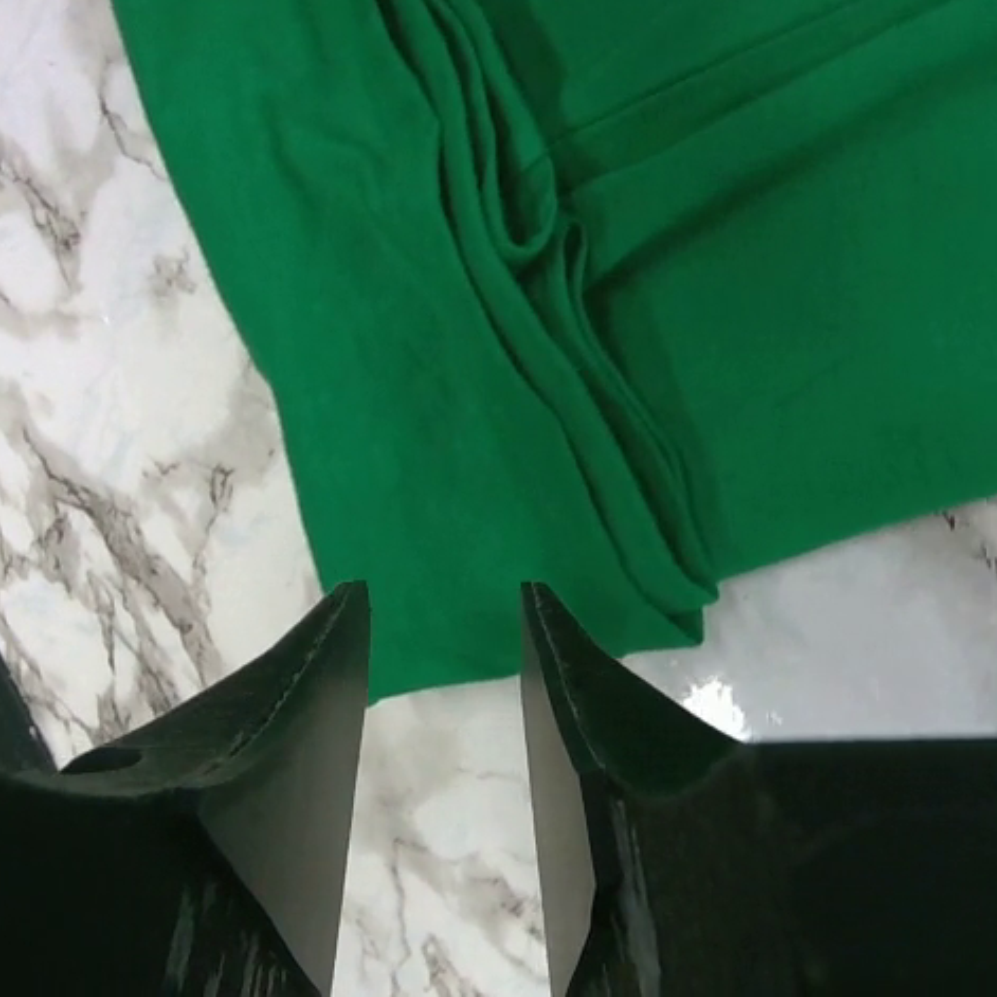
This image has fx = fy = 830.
What's the remaining forward stroke to the cloth at 650,288?
A) 3.6 cm
B) 6.9 cm
Answer: B
Tell me the sideways distance I'd have to cover to line up with the cloth at 650,288.
A) left 4.5 cm
B) right 4.5 cm
Answer: B
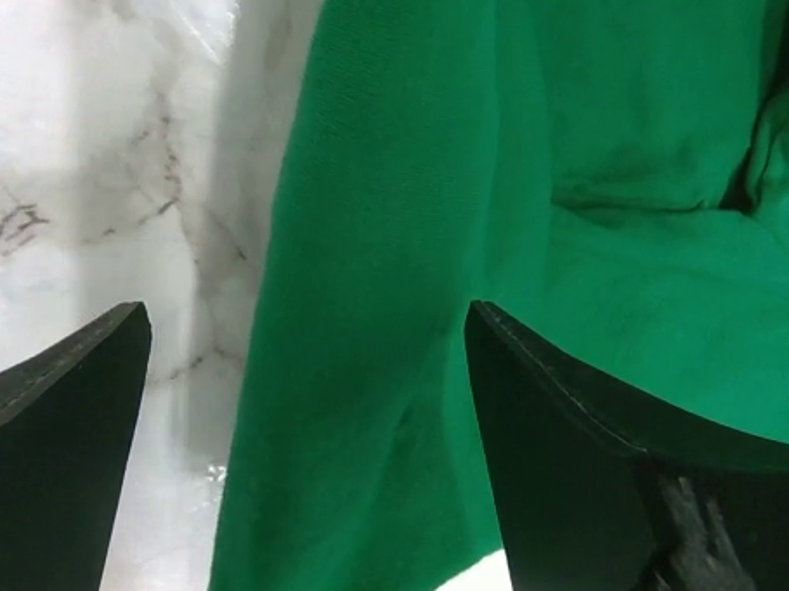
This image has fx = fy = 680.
What's the remaining forward stroke to the solid dark green soft-fabric t-shirt at 592,104?
A) 4.6 cm
B) 7.0 cm
Answer: B
Tell me the sideways distance I'd have to cover to line up with the solid dark green soft-fabric t-shirt at 592,104.
A) left 8.0 cm
B) right 8.0 cm
Answer: B
